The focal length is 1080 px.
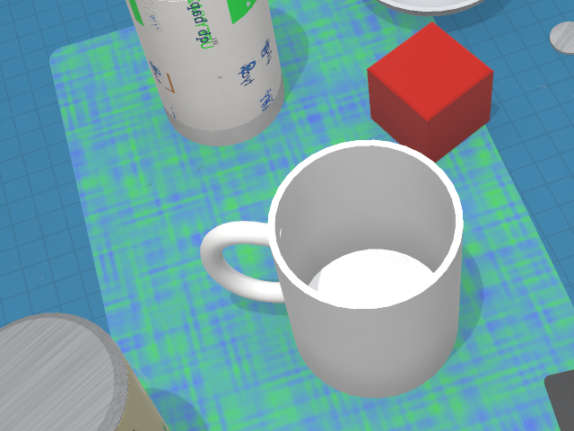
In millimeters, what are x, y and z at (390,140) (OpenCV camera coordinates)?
(55, -40, 576)

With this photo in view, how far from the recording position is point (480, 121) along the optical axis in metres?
0.567

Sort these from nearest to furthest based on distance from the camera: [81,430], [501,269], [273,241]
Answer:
[81,430] → [273,241] → [501,269]

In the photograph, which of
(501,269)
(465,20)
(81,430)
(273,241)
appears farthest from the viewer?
(465,20)

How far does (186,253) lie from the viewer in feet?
1.820

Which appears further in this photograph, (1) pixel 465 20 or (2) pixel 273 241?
(1) pixel 465 20

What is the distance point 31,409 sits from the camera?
38.8 centimetres

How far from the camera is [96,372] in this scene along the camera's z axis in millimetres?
392

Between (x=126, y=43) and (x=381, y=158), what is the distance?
22.6 centimetres

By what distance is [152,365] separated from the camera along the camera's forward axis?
52.5 cm

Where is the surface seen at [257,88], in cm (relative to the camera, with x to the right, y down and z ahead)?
(-1.5, -6.6, 55.9)

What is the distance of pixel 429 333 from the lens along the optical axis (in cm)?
46.1

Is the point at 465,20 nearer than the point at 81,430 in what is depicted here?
No

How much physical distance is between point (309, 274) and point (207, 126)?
102 millimetres

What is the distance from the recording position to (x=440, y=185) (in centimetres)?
45.2

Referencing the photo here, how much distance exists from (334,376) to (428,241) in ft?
0.254

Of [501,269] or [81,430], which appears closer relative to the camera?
[81,430]

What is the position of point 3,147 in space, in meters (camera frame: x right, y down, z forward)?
(-0.158, -0.038, 0.604)

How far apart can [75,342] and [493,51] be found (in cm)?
31.0

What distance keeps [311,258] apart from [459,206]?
0.333 feet

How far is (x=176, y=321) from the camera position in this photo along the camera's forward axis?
53.6 centimetres

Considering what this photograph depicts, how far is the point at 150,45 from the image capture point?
0.528 m

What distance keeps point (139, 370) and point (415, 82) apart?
0.646 ft
